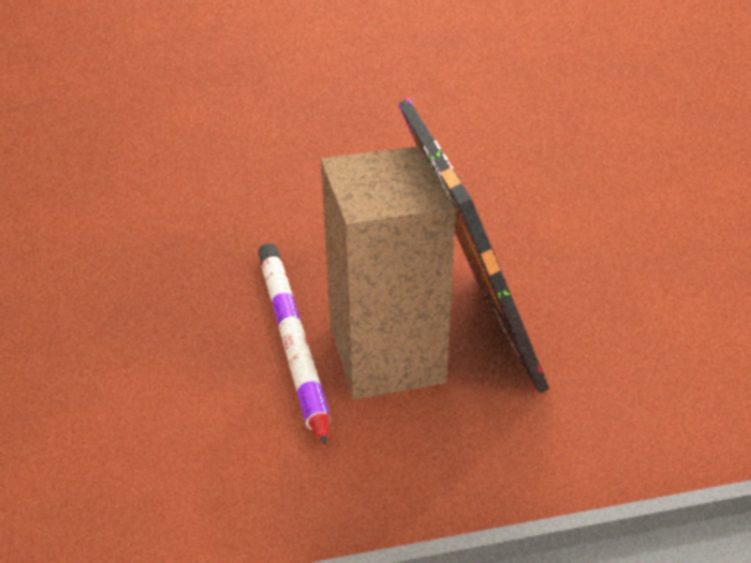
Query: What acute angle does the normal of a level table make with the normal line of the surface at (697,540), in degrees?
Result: 0°
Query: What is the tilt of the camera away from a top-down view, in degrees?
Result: 53°
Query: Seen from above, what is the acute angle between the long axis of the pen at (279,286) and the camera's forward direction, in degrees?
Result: 15°
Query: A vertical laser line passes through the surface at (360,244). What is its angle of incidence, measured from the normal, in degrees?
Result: 90°
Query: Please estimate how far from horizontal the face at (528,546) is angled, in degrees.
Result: 89°
